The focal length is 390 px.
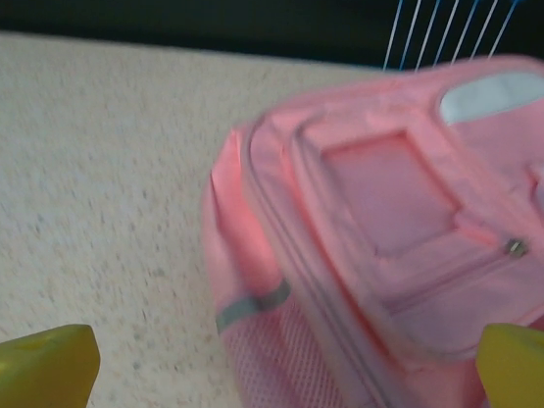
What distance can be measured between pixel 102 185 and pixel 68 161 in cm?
4.7

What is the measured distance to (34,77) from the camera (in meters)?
0.410

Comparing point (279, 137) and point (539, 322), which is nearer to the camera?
point (539, 322)

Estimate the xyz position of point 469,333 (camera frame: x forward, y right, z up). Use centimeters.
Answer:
(17.7, 9.3, -6.1)

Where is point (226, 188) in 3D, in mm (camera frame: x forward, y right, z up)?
(229, -27, 9)

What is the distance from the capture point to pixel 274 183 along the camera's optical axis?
22.5 centimetres

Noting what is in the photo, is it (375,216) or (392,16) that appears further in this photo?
(392,16)

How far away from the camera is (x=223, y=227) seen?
0.724ft

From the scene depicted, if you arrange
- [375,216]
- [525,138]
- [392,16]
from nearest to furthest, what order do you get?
[375,216] < [525,138] < [392,16]

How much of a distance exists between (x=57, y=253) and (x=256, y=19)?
1.048 feet

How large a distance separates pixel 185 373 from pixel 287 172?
5.18 inches

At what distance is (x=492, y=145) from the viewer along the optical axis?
25.7 centimetres

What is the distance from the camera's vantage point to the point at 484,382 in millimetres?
90

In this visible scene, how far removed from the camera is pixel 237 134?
0.247 m

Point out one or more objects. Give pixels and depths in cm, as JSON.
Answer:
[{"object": "bag", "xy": [397, 256], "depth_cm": 20.4}]

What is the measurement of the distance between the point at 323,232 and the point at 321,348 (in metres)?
0.059

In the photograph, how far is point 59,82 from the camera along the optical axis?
1.324ft

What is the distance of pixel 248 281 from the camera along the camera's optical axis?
20.4 cm
